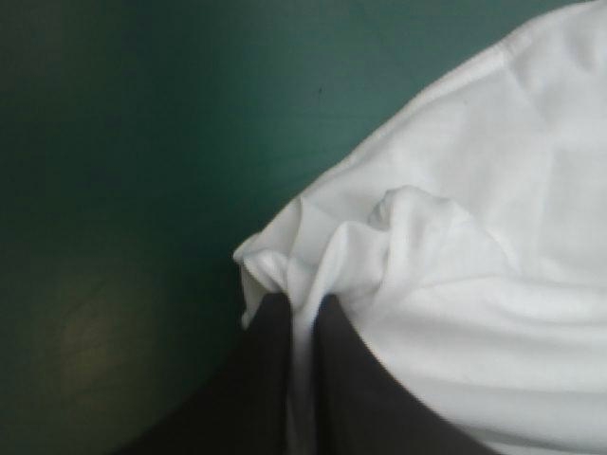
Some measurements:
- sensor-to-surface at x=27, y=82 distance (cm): 20
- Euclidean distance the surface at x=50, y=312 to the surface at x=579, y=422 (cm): 20
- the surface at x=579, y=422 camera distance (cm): 16
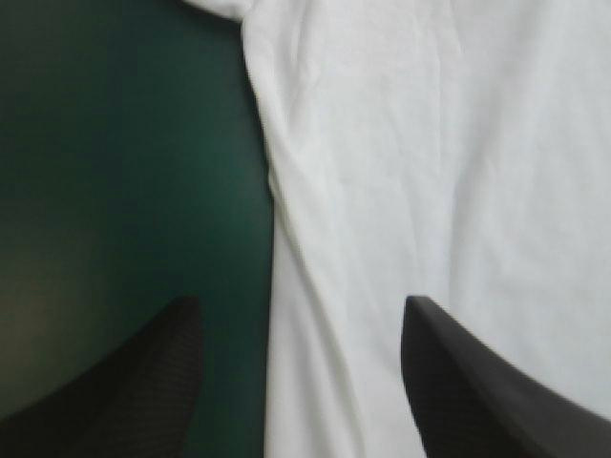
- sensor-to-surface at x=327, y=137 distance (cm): 21
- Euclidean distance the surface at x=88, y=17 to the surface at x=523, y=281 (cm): 23
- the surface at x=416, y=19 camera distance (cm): 23
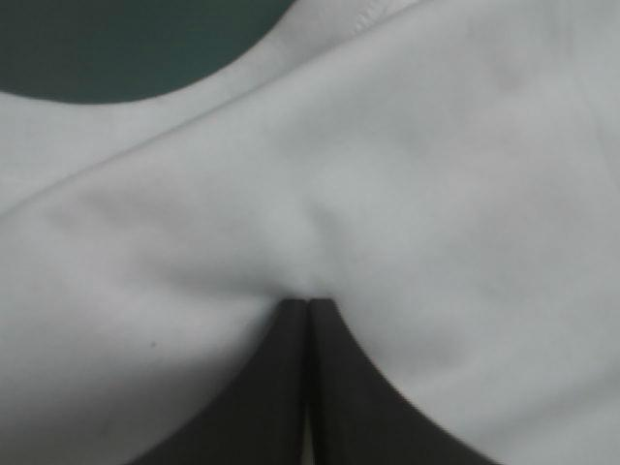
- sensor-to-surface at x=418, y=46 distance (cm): 13
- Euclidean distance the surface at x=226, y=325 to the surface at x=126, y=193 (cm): 4
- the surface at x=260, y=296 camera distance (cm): 12
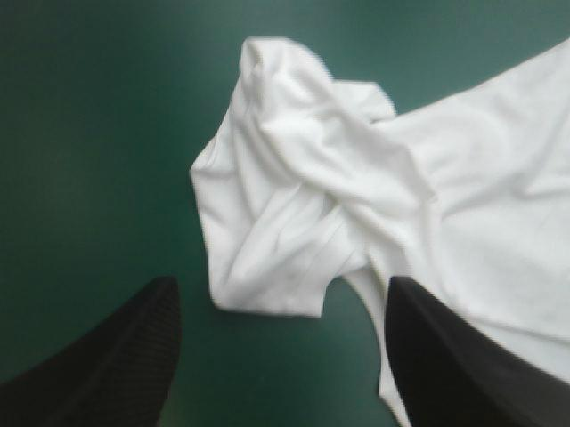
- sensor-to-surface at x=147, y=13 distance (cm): 40
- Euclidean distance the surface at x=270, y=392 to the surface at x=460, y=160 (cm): 22
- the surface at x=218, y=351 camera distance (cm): 31
